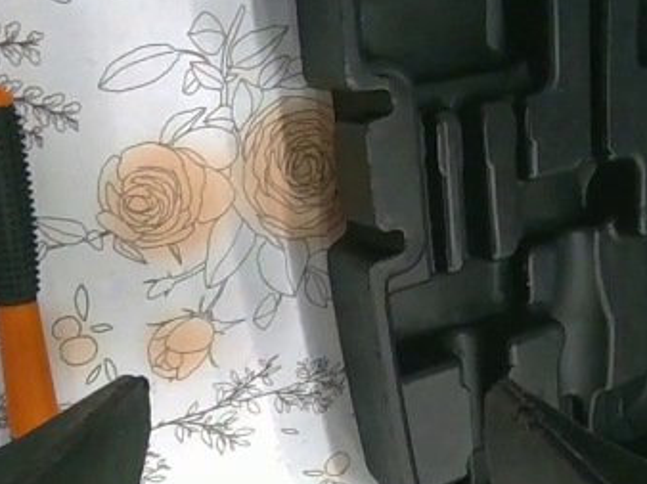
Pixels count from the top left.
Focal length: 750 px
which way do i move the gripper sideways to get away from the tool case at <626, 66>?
Left.

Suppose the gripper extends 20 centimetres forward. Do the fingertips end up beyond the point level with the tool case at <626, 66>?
Yes.

